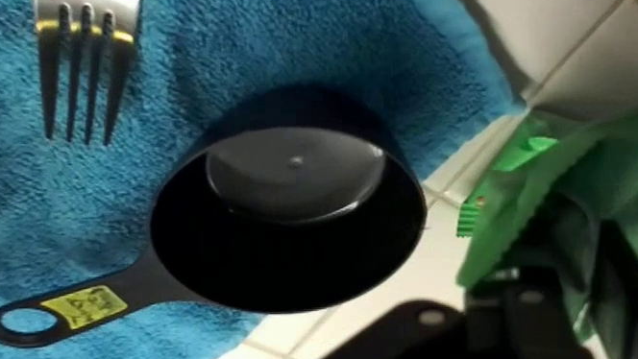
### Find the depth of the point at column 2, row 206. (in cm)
27.7 cm.

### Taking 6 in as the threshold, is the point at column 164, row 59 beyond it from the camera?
yes

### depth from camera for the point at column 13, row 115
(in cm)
It's about 25.6 cm away.

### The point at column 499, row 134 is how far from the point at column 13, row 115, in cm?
roughly 17.3 cm

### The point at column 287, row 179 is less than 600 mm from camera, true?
yes

